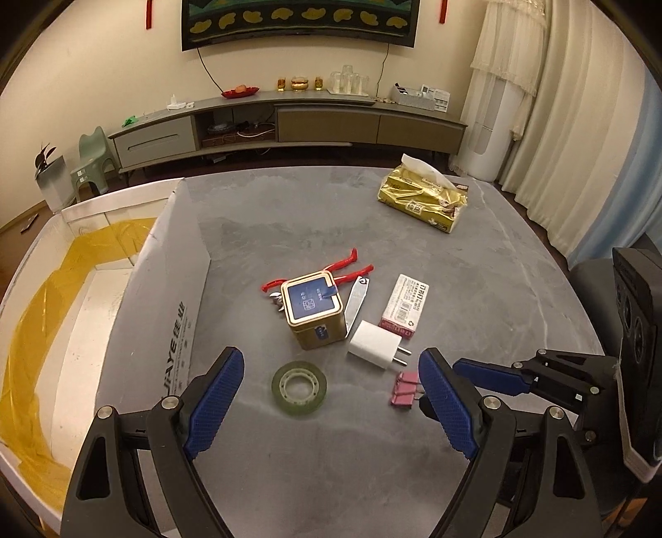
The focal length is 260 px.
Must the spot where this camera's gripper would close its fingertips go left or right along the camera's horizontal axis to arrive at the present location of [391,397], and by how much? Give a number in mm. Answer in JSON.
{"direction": "right", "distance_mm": 56}

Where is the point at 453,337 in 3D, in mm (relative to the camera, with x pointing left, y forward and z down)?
(-136, 254, 63)

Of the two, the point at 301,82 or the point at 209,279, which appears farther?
the point at 301,82

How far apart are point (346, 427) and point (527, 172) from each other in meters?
1.930

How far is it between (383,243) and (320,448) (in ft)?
0.867

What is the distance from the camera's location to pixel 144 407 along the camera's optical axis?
118 mm

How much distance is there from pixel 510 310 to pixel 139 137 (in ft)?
6.016

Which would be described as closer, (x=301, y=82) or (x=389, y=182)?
(x=389, y=182)

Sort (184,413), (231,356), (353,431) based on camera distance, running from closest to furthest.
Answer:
1. (184,413)
2. (231,356)
3. (353,431)

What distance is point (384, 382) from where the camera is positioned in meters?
0.221

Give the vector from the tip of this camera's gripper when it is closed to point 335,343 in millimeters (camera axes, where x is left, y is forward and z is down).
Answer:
(-5, 114, 26)

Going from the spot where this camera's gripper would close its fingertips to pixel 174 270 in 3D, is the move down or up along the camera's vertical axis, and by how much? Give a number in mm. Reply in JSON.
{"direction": "up", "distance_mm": 44}

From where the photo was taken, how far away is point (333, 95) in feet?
3.833

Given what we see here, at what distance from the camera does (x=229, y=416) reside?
189mm

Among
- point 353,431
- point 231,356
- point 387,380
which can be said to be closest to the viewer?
point 231,356

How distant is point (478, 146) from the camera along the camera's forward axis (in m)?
1.298

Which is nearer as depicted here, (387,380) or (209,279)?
(387,380)

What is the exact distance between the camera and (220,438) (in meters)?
0.174

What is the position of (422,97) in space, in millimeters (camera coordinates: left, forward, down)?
(-601, 1270, -1196)

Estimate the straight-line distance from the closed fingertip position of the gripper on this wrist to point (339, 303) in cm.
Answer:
7.9

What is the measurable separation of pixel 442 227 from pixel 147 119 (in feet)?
5.654

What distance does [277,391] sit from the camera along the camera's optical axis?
0.201 metres

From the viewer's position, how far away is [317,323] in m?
0.204

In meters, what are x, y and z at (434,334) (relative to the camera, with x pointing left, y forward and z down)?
(-0.112, 0.256, 0.058)

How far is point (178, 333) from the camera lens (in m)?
0.193

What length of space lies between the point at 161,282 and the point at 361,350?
0.591 feet

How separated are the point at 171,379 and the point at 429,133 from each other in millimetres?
1653
